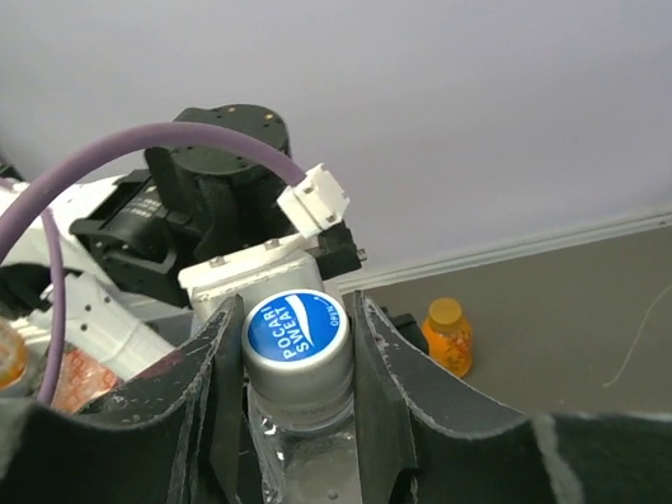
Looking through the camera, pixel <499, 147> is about 73.9 centimeters away.
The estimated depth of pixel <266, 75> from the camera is 62.2 centimeters.
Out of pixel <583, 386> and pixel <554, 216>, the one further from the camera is pixel <554, 216>.
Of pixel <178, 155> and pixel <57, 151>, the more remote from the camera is pixel <57, 151>.
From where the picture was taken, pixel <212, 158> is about 21.7 centimeters away.
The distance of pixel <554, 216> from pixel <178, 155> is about 76.8 centimeters.
